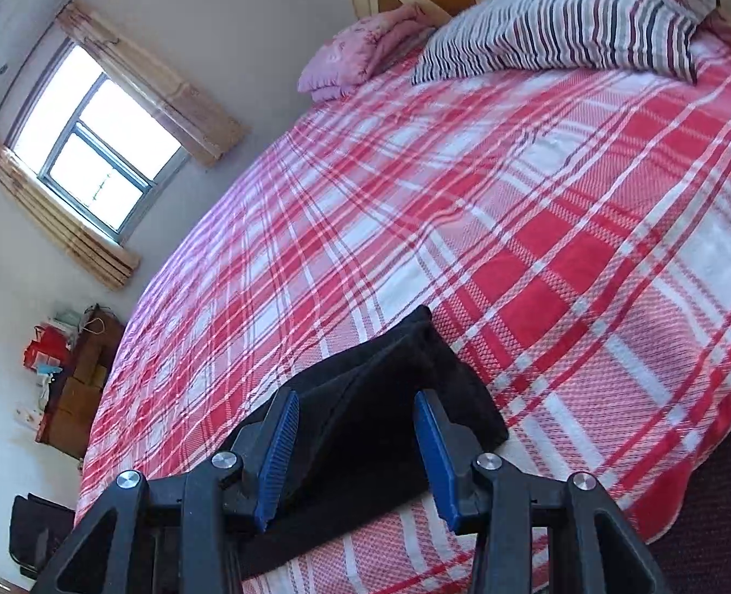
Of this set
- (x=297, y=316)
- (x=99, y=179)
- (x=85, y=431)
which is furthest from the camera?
(x=99, y=179)

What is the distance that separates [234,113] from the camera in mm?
1855

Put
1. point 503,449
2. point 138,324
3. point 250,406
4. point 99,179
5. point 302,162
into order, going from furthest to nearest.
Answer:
1. point 99,179
2. point 138,324
3. point 302,162
4. point 250,406
5. point 503,449

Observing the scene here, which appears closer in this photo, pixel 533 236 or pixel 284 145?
pixel 533 236

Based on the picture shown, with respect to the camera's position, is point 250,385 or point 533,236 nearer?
point 533,236

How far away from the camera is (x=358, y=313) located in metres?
0.274

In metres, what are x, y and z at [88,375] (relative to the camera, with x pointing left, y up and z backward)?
(1.980, -0.545, -1.750)

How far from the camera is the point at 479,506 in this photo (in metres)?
0.063

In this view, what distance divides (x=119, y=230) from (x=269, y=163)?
1.813 metres

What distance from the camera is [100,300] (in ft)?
7.181

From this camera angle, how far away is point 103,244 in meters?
1.935

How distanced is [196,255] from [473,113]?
92.0 cm

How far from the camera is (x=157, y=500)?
0.195 ft

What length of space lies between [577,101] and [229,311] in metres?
0.565

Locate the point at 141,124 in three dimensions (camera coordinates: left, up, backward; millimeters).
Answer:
(1553, 1236, -1736)

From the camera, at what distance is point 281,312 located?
408 millimetres

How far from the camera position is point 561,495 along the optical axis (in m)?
0.063

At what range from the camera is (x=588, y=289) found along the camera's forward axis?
13.9 cm

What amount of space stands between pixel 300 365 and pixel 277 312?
5.71 inches

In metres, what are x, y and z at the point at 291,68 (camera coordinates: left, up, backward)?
(0.470, 1.509, -1.797)

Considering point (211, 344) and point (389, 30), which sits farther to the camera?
point (389, 30)

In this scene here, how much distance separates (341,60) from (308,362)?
103.6 cm

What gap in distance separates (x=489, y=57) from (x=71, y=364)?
2.729 m
